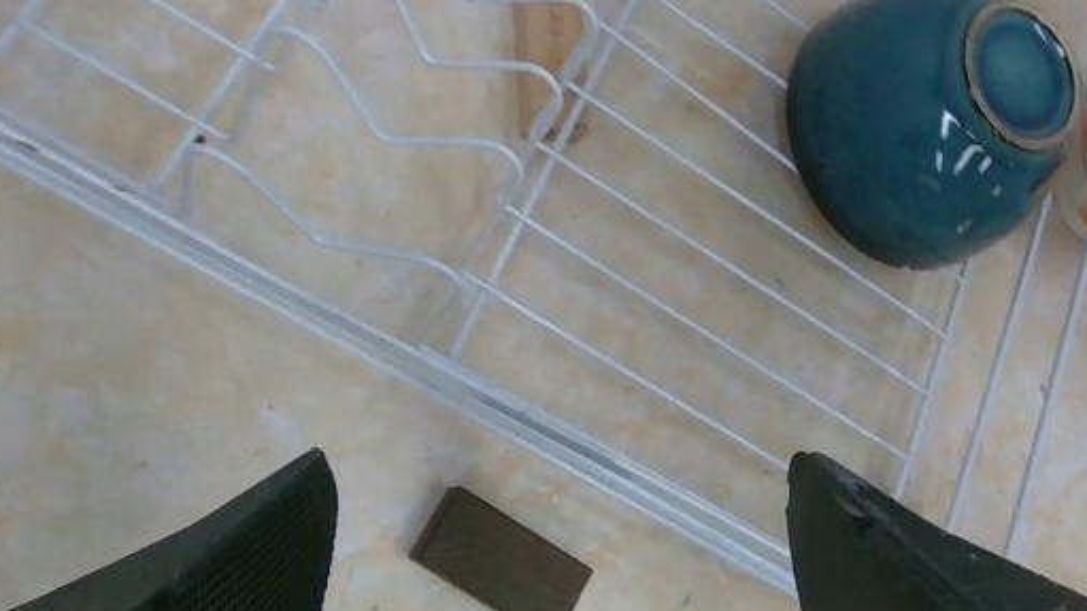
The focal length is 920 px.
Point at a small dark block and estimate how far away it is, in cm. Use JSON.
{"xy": [481, 550], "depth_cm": 32.1}
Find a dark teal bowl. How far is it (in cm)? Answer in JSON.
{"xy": [932, 101], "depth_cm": 33.7}
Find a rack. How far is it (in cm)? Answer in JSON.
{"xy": [192, 26], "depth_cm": 33.1}
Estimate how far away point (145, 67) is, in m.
0.323
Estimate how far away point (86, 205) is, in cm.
30.4
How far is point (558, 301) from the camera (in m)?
0.364
